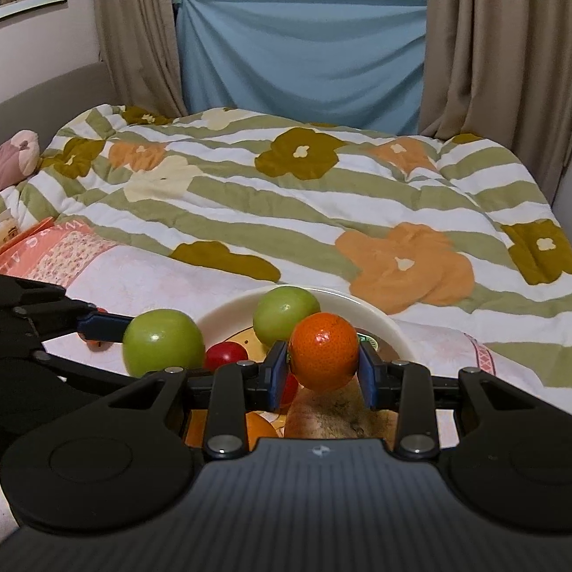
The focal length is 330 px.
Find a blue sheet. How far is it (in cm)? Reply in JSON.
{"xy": [342, 62], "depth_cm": 117.3}
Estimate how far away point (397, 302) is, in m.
0.561
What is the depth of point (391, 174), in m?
0.796
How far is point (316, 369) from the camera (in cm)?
13.1
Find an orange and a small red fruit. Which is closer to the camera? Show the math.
Orange: pixel (323, 346), depth ≈ 13.1 cm
Small red fruit: pixel (225, 352), depth ≈ 23.3 cm
Depths: 13.1 < 23.3
Closer: orange
